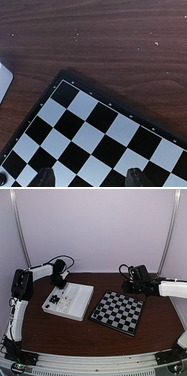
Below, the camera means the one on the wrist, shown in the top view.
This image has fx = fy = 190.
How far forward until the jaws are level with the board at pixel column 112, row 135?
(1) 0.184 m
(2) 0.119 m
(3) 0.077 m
(2) 0.119 m

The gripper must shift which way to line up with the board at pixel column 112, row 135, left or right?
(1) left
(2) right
(2) right

